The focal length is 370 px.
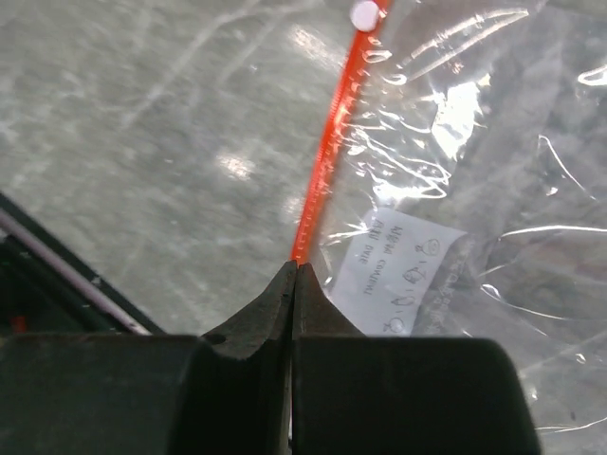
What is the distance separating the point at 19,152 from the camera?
1.024 feet

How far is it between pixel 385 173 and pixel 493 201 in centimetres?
6.3

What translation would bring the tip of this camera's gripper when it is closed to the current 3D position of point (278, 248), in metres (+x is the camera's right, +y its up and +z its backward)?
(-0.016, 0.003, -0.104)

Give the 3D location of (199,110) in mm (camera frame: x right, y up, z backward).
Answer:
(-76, 79, -256)

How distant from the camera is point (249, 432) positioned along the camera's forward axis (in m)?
0.059

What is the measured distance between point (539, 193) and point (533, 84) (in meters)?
0.058

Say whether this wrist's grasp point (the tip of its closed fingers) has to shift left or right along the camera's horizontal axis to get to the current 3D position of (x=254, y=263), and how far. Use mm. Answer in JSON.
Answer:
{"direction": "left", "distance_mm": 34}

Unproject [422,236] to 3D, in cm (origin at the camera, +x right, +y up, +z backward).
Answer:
(6.7, -0.7, -22.5)

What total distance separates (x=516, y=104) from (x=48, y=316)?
38.4 centimetres

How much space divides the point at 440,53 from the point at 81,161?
0.273m

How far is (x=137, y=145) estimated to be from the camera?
27.5 cm

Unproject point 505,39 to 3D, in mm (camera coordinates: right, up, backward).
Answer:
(104, 100, -197)

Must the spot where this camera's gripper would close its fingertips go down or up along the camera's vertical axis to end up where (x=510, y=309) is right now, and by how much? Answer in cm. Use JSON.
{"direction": "down", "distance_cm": 3.1}

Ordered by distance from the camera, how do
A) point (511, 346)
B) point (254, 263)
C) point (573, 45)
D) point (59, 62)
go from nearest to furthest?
point (573, 45), point (511, 346), point (254, 263), point (59, 62)

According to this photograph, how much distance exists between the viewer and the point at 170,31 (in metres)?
0.254

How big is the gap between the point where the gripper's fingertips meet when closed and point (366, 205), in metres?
0.097

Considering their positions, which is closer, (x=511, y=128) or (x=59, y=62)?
(x=511, y=128)

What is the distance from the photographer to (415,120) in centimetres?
21.7

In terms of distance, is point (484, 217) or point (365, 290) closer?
point (484, 217)

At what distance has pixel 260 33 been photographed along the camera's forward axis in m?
0.236

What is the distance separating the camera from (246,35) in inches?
9.41

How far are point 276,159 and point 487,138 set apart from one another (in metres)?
0.127

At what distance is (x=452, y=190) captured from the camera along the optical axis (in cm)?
21.6

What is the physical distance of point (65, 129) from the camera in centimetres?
29.3

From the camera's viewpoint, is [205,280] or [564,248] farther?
[205,280]

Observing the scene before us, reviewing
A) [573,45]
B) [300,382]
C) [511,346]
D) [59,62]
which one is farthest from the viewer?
[59,62]

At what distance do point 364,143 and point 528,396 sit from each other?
180 mm
